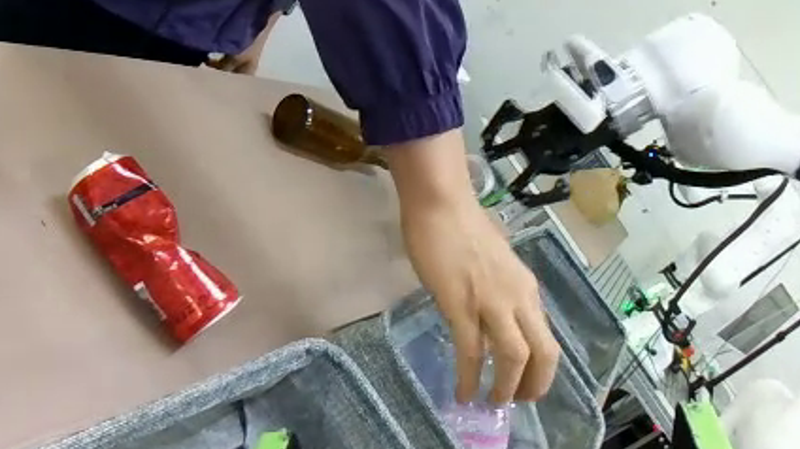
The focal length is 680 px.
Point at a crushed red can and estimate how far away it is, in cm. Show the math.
Position in the image: (127, 216)
Edges: (119, 272), (178, 222)
Size in pixels = sqrt((178 - 119)**2 + (272 - 222)**2) = 77 px
Actual size ~ 5.0 cm
Distance = focal length * actual size / size in pixels = 680 * 5.0 / 77 = 44.2 cm
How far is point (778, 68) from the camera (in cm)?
324.1
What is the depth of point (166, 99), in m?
0.581
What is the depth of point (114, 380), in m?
0.368
